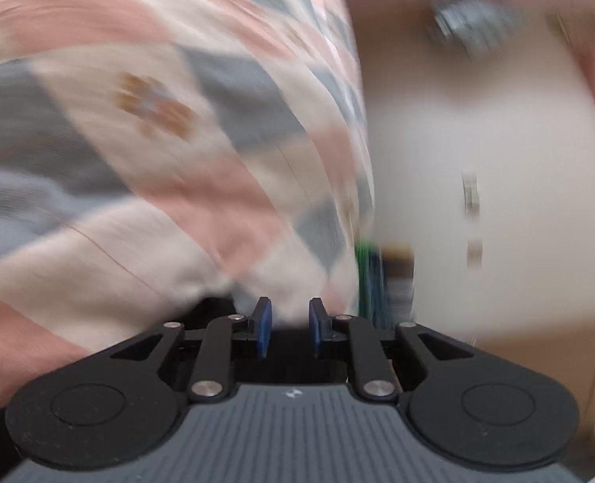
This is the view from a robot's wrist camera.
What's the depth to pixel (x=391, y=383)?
Approx. 6.2 cm
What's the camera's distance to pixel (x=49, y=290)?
Approx. 11.4 cm
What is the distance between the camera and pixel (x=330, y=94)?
Approx. 44.8 cm
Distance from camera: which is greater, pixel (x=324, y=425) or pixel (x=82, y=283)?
Pixel (x=82, y=283)
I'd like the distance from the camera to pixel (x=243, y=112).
Approx. 28.9 cm
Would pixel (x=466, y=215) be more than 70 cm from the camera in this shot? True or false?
True
